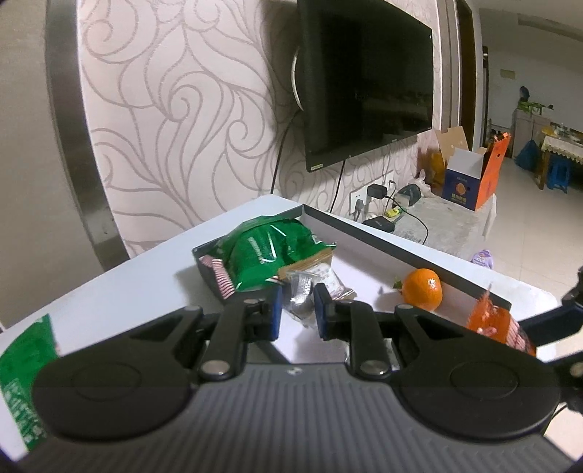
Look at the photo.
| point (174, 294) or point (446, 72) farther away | point (446, 72) |
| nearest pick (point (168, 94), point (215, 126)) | point (168, 94) |
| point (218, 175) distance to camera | 22 inches |
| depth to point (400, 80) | 33 inches |
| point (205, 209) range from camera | 23 inches |
